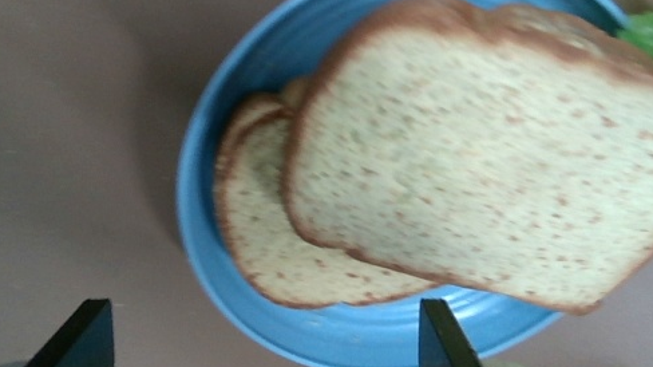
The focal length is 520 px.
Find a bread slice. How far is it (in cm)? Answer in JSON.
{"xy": [507, 150], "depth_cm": 15.2}
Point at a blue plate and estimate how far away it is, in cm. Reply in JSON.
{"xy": [371, 340], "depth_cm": 25.3}
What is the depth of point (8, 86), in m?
0.200
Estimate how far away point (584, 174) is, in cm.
15.4
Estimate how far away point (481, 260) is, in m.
0.172
